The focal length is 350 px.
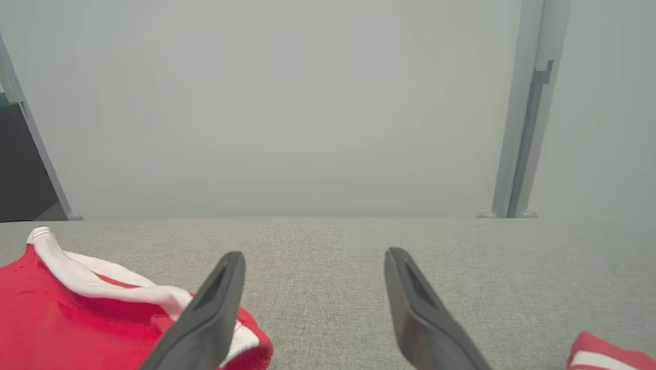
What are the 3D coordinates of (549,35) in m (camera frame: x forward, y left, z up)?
(0.559, -0.343, 0.232)

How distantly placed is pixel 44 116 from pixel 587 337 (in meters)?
0.912

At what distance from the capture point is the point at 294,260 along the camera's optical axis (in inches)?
12.66

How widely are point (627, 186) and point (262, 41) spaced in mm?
669

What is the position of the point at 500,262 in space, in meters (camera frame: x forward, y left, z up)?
(0.304, -0.148, -0.067)

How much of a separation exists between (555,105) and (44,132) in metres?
0.980

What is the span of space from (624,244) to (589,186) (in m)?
0.345

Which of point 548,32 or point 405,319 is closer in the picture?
point 405,319

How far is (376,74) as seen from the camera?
0.606 m

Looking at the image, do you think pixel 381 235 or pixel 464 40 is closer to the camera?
pixel 381 235

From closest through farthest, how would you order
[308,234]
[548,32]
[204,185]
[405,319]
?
[405,319]
[308,234]
[548,32]
[204,185]

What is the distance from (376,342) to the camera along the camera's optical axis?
0.728 feet

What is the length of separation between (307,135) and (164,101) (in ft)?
0.929

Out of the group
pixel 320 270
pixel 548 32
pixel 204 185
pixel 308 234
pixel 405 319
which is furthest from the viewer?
pixel 204 185

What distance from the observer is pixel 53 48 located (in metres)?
0.634

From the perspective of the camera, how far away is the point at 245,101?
0.645 m

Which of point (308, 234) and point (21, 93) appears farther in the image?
point (21, 93)

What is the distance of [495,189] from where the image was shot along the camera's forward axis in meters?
0.650

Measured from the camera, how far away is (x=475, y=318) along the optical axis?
24.0 cm

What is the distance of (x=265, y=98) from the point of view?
640 mm

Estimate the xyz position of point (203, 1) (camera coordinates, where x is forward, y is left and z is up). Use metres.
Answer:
(0.586, 0.210, 0.310)

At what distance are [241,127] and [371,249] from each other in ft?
1.394

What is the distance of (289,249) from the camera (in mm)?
342
